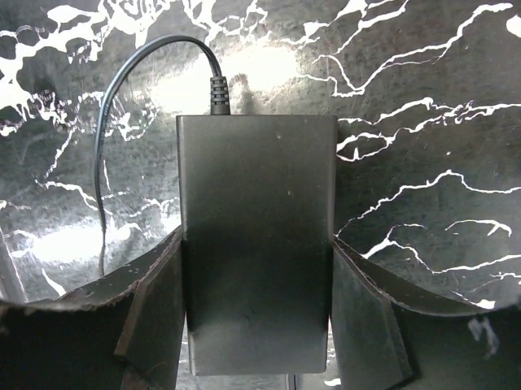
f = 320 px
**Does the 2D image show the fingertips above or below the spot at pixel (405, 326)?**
Above.

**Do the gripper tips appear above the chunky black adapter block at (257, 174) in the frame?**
No.

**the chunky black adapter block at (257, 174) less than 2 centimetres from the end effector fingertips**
No.

